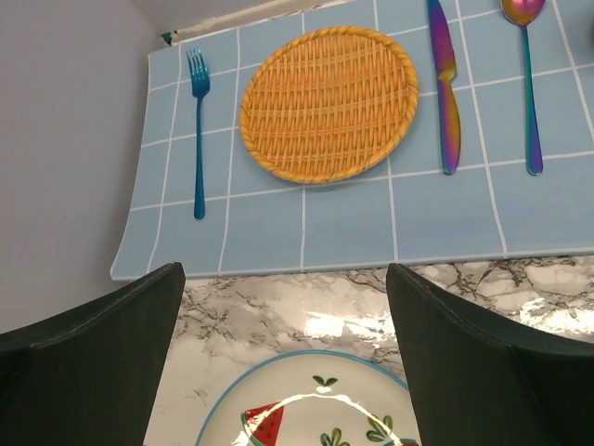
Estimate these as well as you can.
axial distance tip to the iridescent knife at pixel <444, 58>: 27cm.
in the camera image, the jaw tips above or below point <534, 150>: Below.
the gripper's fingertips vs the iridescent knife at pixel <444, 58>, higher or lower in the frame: Lower.
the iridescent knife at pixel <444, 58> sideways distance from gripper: Right 15cm.
